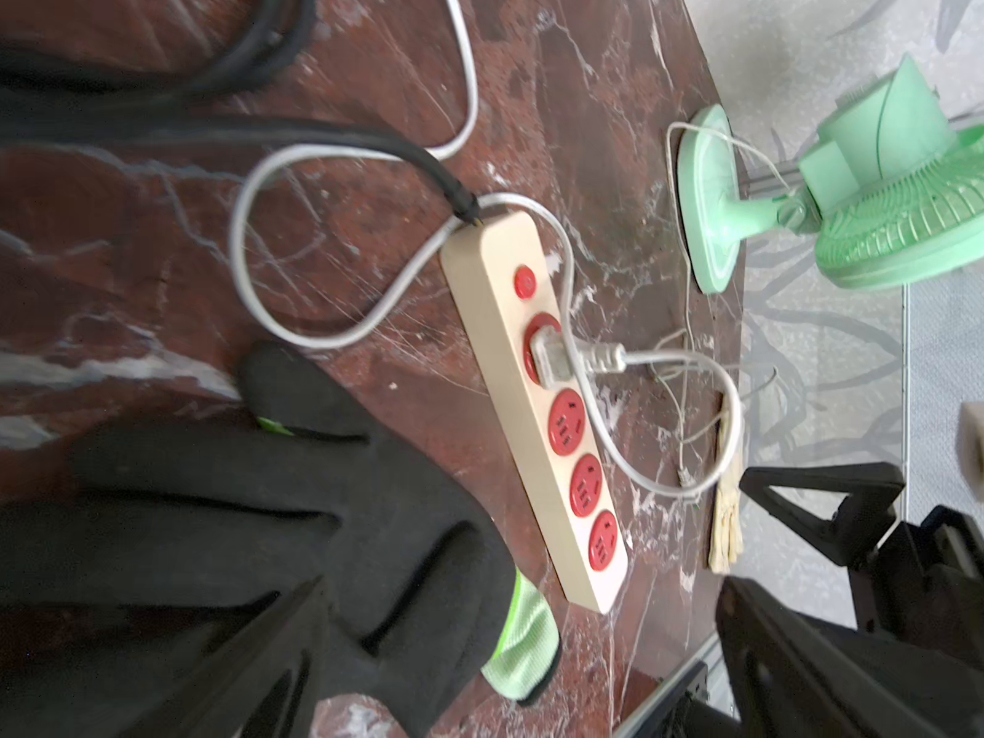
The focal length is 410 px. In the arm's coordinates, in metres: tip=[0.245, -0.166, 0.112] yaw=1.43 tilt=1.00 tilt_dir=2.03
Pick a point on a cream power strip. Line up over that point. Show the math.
Cream power strip: at (492, 257)
Where the gripper would land: (340, 524)
Gap right in the image ≈ 0.064 m
Gap up in the image ≈ 0.101 m
Image right, in the arm's axes = (cos(yaw), sin(yaw)) = (cos(1.43), sin(1.43)) = (0.140, 0.990)
Image up, in the arm's axes = (-sin(yaw), cos(yaw)) = (-0.990, 0.140)
Move = gap right × image right + gap up × image up = 0.064 × (0.140, 0.990) + 0.101 × (-0.990, 0.140) = (-0.091, 0.077) m
Goal = tip + move = (0.245, -0.166) + (-0.091, 0.077) = (0.154, -0.089) m
Length of the move = √((-0.091)² + 0.077²) = 0.119 m
Lined up before moving (within 0.02 m)? 0.119 ≥ 0.02, so no
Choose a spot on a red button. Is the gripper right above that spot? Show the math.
Red button: at (524, 278)
Where the gripper would land: (340, 524)
Gap right in the image ≈ 0.086 m
Gap up in the image ≈ 0.095 m
Image right, in the arm's axes = (cos(yaw), sin(yaw)) = (cos(1.43), sin(1.43)) = (0.140, 0.990)
Image up, in the arm's axes = (-sin(yaw), cos(yaw)) = (-0.990, 0.140)
Move = gap right × image right + gap up × image up = 0.086 × (0.140, 0.990) + 0.095 × (-0.990, 0.140) = (-0.082, 0.098) m
Goal = tip + move = (0.245, -0.166) + (-0.082, 0.098) = (0.163, -0.068) m
Length of the move = √((-0.082)² + 0.098²) = 0.128 m
Lined up (within 0.02 m)? 0.128 ≥ 0.02, so no
